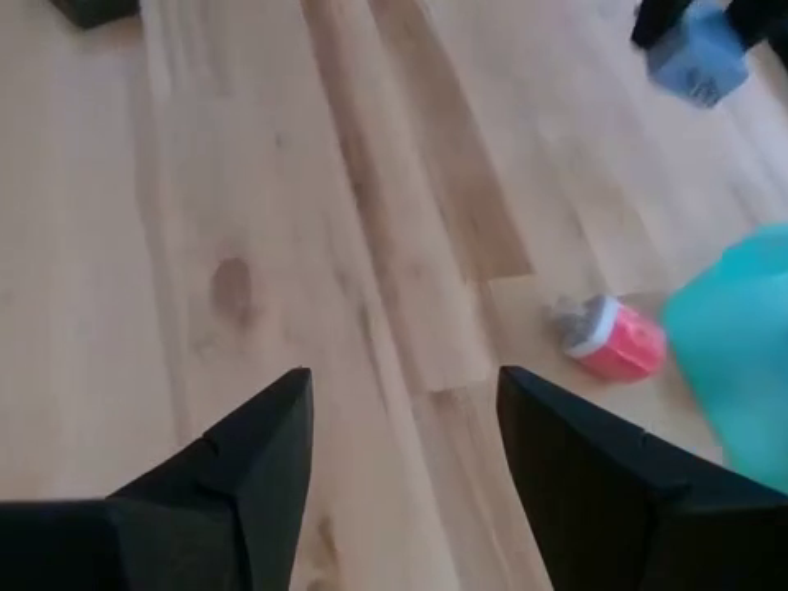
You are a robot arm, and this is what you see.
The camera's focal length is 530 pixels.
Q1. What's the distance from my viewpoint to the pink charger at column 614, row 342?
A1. 23.6 cm.

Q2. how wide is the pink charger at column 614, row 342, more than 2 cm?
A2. Yes.

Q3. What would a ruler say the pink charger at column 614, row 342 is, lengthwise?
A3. 5.5 cm.

